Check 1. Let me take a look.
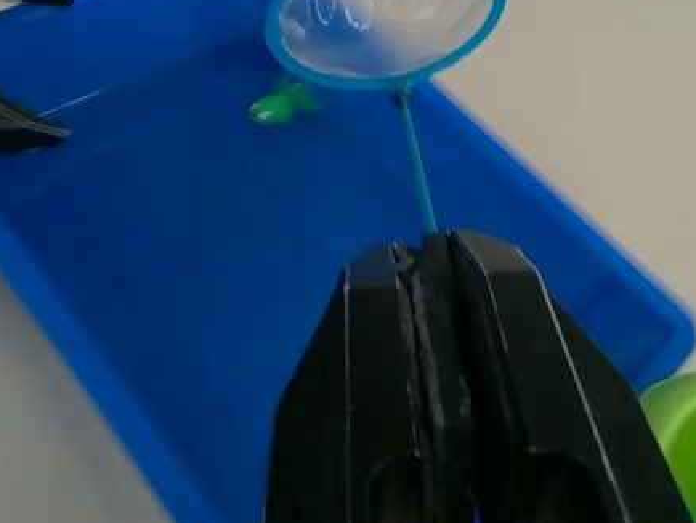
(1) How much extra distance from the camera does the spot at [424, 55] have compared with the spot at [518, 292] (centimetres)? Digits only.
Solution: 12.1
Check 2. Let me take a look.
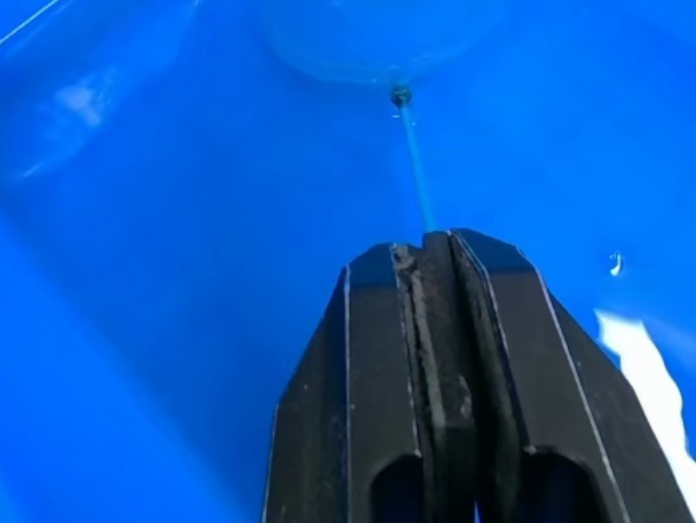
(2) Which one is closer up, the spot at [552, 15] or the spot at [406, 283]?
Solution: spot at [406, 283]
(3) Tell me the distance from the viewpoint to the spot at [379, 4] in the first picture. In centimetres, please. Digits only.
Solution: 20.0
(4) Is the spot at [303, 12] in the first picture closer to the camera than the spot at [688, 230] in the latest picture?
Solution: no
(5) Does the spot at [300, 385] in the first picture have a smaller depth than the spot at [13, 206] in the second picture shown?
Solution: yes
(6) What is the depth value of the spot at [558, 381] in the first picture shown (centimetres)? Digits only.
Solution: 6.1
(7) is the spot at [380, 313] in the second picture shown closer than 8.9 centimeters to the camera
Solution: yes
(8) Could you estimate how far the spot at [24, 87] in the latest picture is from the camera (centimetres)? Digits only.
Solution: 19.4
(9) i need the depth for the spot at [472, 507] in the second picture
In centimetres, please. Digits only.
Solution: 6.4
